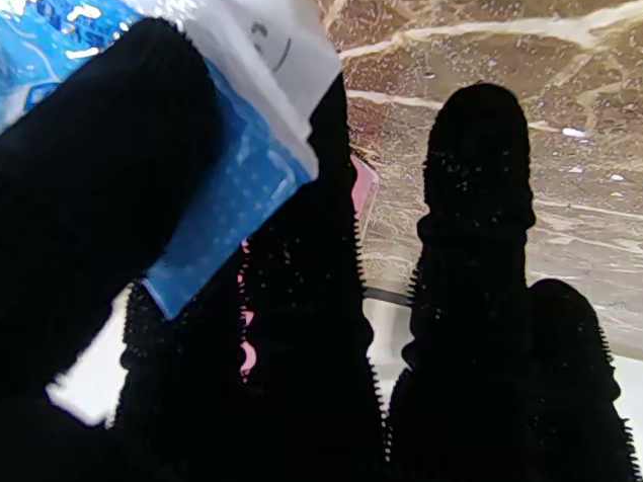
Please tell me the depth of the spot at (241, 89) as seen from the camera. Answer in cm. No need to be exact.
9 cm
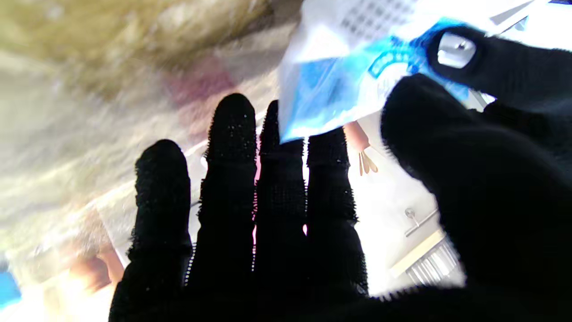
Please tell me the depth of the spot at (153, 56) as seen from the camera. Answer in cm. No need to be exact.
7 cm
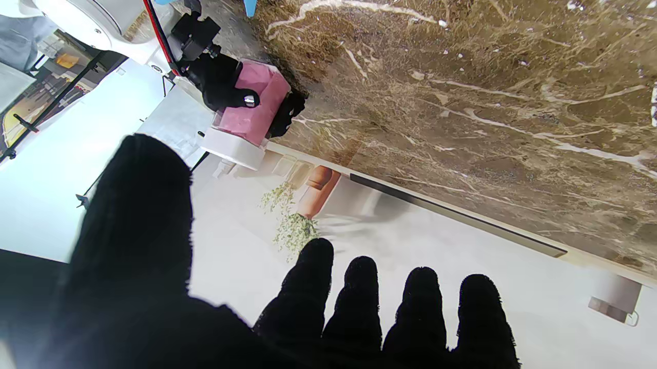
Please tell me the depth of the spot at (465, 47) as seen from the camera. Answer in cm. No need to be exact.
22 cm
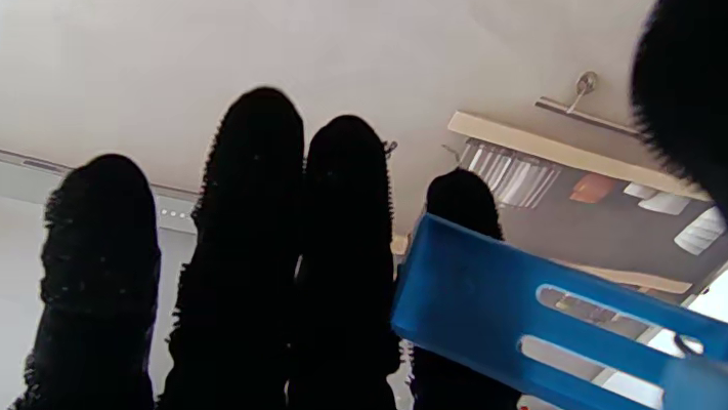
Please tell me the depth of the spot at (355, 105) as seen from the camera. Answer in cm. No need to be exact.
69 cm
